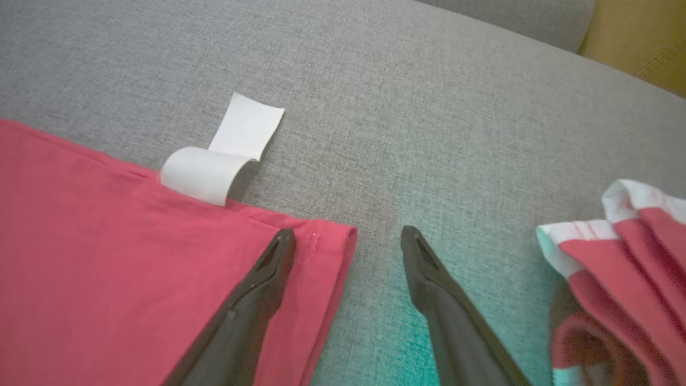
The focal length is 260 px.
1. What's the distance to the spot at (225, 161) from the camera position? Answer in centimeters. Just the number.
10.6
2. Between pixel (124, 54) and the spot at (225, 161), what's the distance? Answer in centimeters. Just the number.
9.8
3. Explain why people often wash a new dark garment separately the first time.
Its dye may run and stain other clothes.
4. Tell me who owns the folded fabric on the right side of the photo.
Can't tell from the photo
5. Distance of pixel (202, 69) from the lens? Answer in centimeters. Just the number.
13.4
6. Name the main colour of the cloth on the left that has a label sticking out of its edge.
Pinkish red
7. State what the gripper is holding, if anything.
The gripper's fingers are open and it isn't holding anything.
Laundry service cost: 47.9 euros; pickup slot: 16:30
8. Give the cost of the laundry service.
The laundry service costs 47.9 euros.
